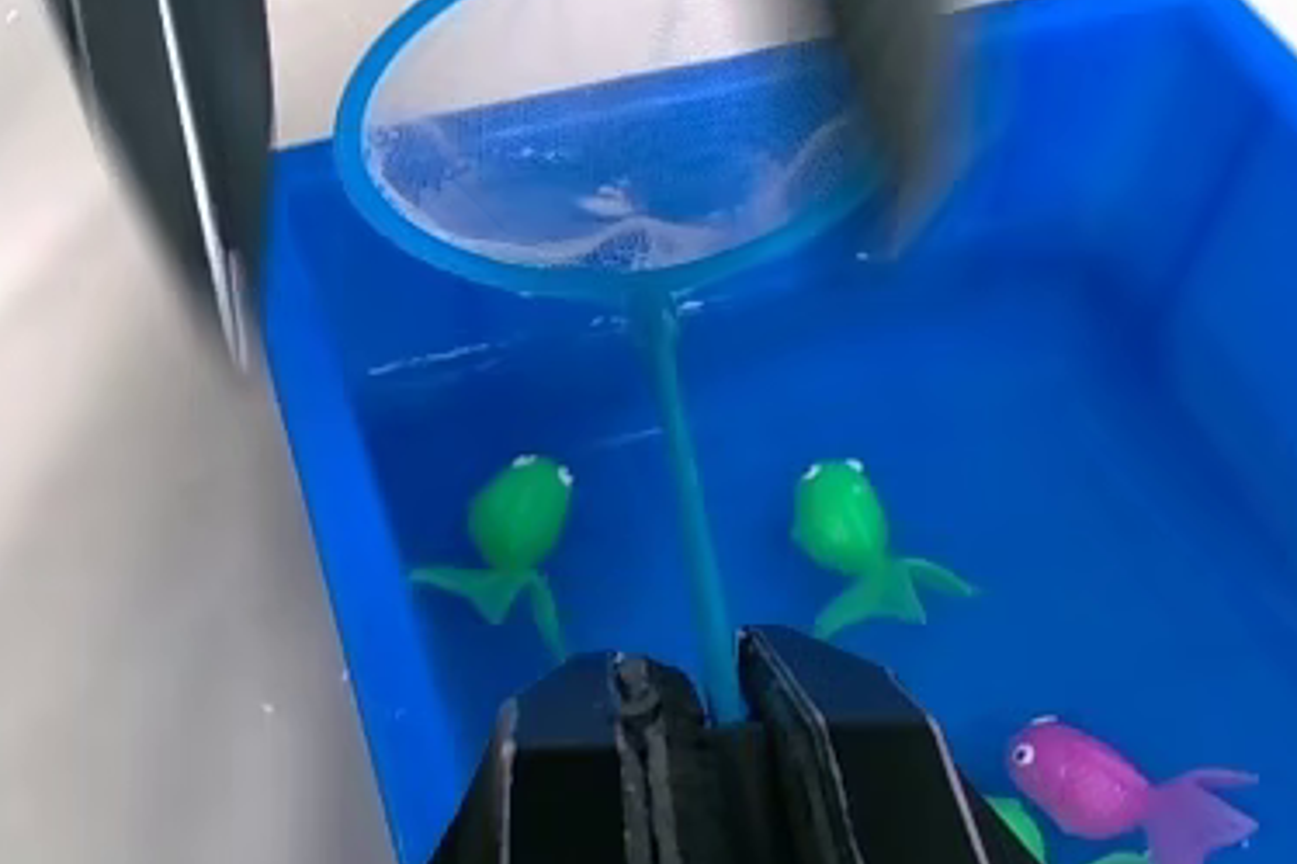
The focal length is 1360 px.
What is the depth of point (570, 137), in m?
0.188
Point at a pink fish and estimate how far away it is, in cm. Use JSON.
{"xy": [1062, 768], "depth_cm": 22.1}
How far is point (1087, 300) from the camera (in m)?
0.284
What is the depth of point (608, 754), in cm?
7.0
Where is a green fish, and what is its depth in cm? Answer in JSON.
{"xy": [840, 525], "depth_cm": 24.3}
